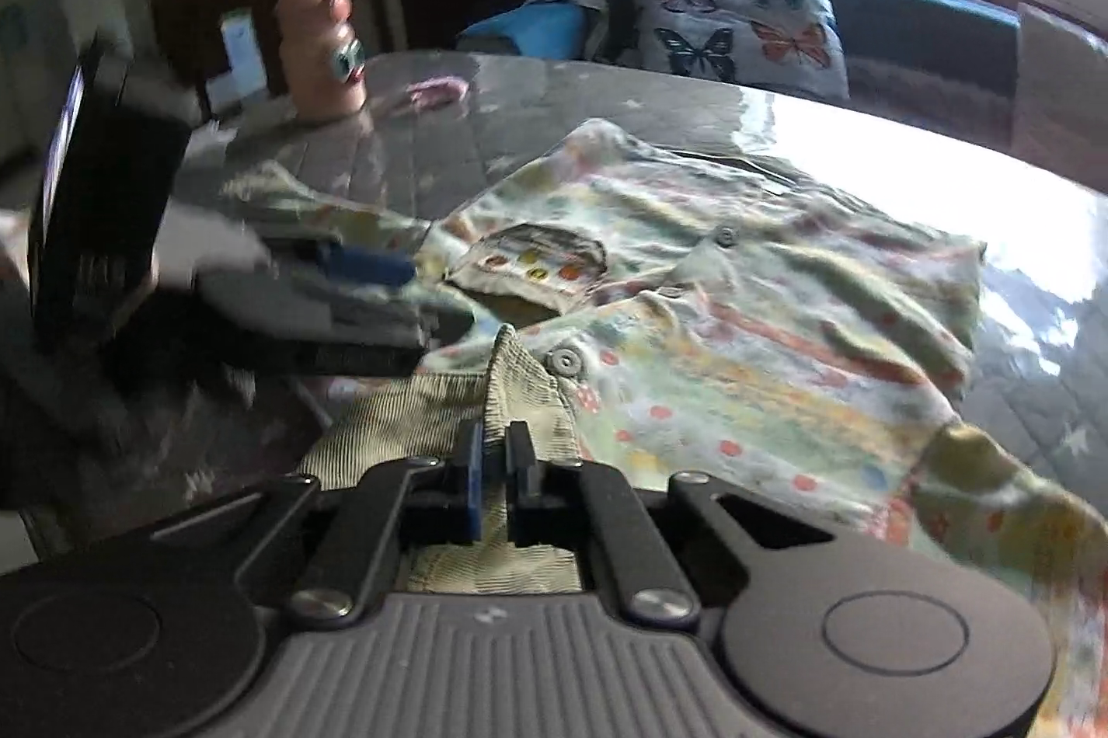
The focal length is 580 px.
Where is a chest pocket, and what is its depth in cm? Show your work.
Position in the image: (530, 263)
Endpoints: (471, 248), (598, 281)
Apparent span = √((598 − 471)² + (281 − 248)²) = 131 px
Physical span ≈ 8.0 cm
Distance = focal length × physical span / apparent span = 580 × 8.0 / 131 = 35.4 cm
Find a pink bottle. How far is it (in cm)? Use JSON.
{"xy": [324, 53], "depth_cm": 55.0}
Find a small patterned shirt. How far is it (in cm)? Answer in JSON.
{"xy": [724, 302], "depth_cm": 28.9}
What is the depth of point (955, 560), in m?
0.147
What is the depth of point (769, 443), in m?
0.210
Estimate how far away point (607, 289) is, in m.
0.306
